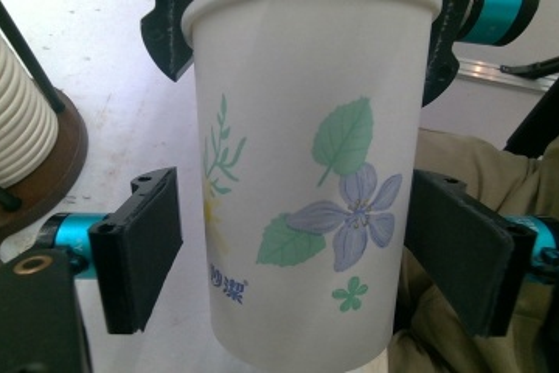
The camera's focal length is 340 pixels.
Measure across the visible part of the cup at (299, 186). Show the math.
Actual size ≈ 4.0 cm
Endpoints: (204, 186), (409, 186)
Size in pixels = 409 − 204 = 205 px
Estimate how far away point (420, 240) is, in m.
0.085
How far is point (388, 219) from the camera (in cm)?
6.4
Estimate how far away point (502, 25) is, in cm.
8.2
